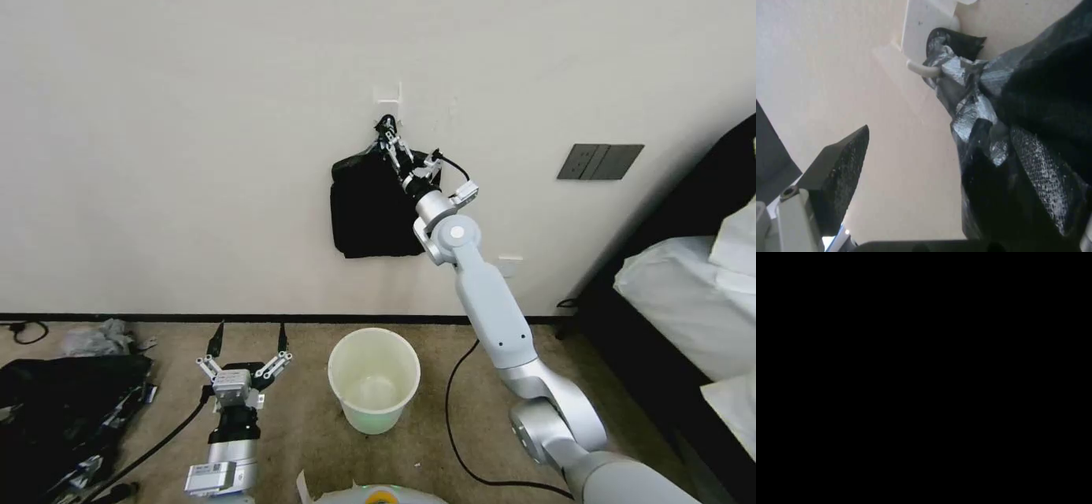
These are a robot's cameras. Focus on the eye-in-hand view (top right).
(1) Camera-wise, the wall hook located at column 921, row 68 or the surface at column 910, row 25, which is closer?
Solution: the wall hook located at column 921, row 68
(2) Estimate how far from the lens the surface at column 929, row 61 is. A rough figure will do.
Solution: around 14 cm
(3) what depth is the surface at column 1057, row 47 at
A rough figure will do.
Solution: around 8 cm
